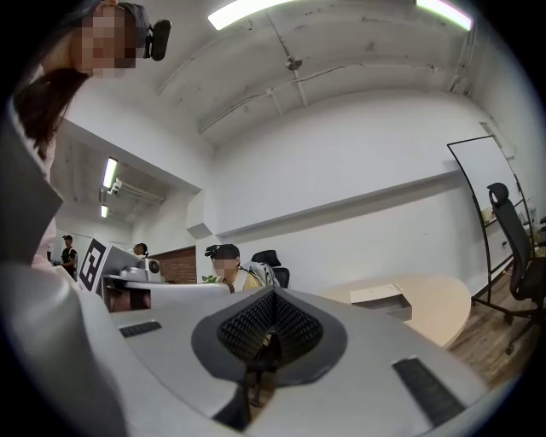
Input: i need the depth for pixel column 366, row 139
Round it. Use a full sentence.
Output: Pixel column 366, row 139 is at a depth of 3 ft.
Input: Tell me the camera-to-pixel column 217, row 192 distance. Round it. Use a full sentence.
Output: The distance from the camera to pixel column 217, row 192 is 6 ft.
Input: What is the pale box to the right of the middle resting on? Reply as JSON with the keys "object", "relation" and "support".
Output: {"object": "pale box", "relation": "on", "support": "table with a rounded edge"}
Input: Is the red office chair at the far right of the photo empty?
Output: The office chair at the far right is empty, but it is black, not red.
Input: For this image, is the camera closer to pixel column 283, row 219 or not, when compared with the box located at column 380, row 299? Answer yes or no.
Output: no
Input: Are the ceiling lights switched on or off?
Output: Switched on
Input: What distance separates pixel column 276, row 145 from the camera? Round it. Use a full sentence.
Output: Seen from the camera, pixel column 276, row 145 lies at a depth of 5 ft.
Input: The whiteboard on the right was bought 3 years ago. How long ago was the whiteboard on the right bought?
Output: 3 years ago
